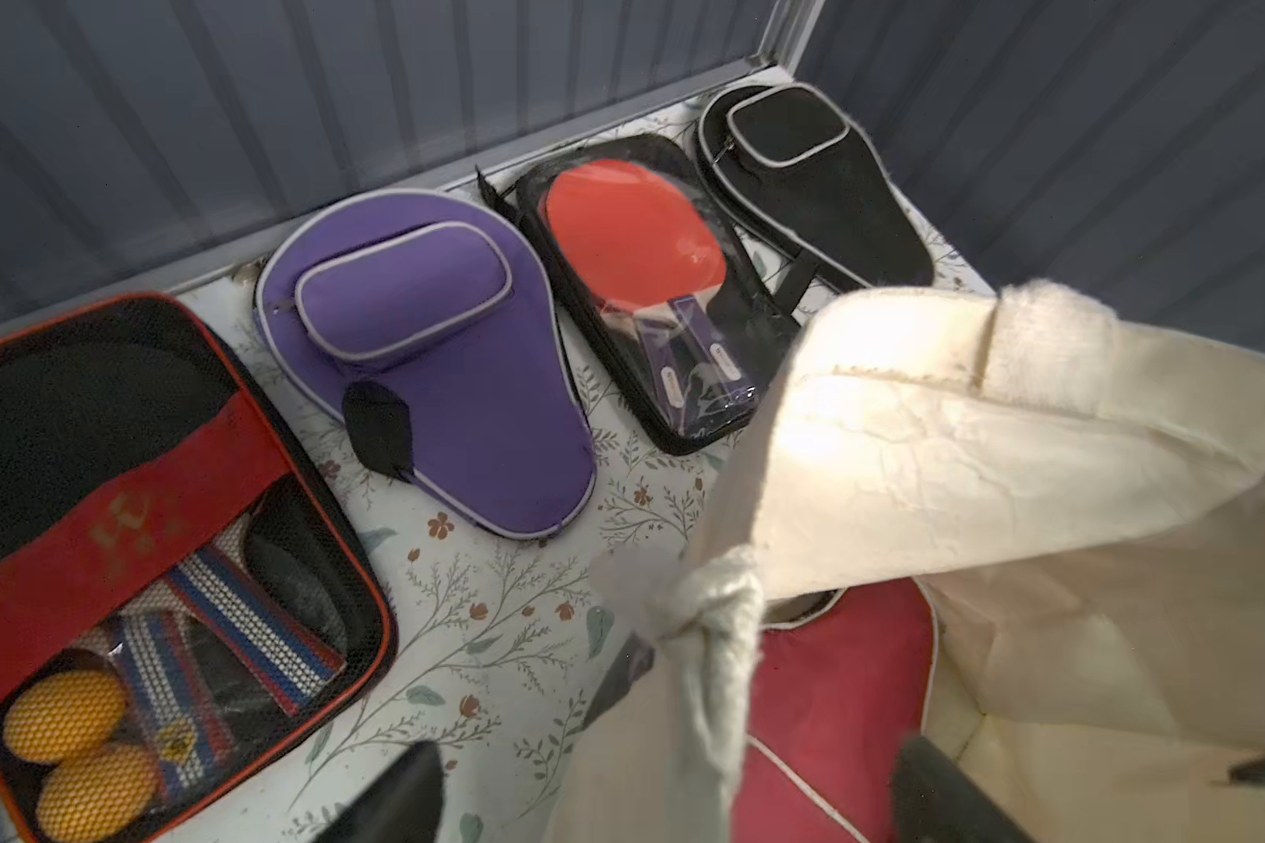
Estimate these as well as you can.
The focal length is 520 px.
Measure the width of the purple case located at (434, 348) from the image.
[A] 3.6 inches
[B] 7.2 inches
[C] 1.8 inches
[B] 7.2 inches
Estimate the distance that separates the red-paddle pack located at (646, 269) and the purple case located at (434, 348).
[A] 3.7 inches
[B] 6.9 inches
[B] 6.9 inches
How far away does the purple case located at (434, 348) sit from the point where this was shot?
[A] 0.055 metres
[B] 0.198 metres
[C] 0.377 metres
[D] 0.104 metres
[C] 0.377 metres
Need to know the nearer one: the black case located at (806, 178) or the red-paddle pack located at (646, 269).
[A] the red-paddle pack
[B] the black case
[A] the red-paddle pack
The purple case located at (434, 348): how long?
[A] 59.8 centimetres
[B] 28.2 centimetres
[B] 28.2 centimetres
